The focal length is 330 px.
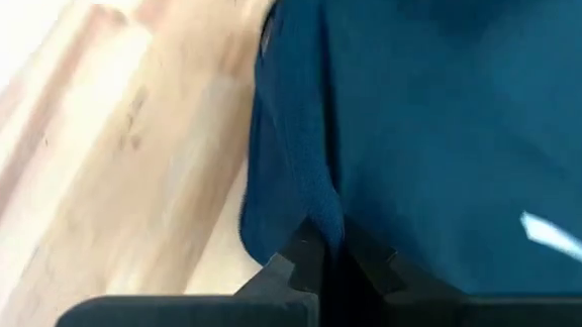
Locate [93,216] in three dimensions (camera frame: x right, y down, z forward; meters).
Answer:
(-0.118, 0.032, 0.198)

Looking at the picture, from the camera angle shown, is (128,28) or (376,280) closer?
(376,280)

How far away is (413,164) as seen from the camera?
187 millimetres

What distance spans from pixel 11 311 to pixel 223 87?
0.178 m

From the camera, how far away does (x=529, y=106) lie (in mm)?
201

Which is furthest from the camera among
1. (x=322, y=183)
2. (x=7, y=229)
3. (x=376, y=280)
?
(x=7, y=229)

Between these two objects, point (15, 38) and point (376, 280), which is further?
point (15, 38)

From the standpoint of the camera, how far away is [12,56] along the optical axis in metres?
0.193

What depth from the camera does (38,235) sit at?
0.190 meters

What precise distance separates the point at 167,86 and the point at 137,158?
0.050 m

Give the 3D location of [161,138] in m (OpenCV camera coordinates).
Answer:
(-0.082, -0.016, 0.211)

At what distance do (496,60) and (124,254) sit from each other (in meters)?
0.255

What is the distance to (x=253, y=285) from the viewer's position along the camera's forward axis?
60 millimetres

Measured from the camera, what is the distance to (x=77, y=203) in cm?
19.6

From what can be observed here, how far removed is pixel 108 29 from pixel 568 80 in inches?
11.42

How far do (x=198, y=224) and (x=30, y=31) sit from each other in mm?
150

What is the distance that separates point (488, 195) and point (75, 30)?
271mm

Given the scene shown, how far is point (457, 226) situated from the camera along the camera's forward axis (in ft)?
0.629

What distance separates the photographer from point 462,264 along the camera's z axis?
7.53 inches

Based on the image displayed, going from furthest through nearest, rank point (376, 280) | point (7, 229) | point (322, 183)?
point (7, 229)
point (322, 183)
point (376, 280)

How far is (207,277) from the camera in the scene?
21.2cm

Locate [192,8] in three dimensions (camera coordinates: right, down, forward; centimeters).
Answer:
(-6.6, -10.3, 22.2)

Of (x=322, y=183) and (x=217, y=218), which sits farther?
(x=217, y=218)
